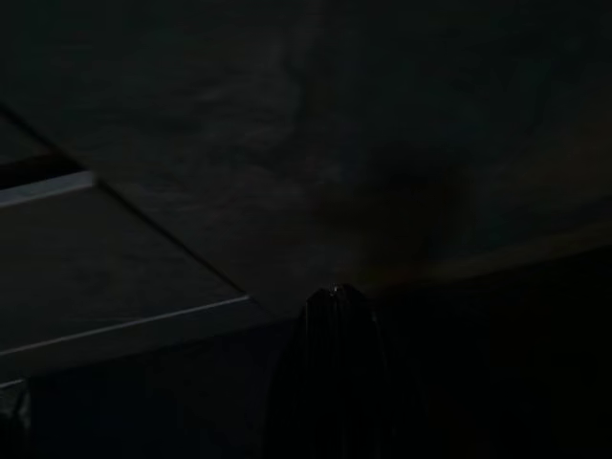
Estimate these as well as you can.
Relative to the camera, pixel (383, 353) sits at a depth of 7.7cm.
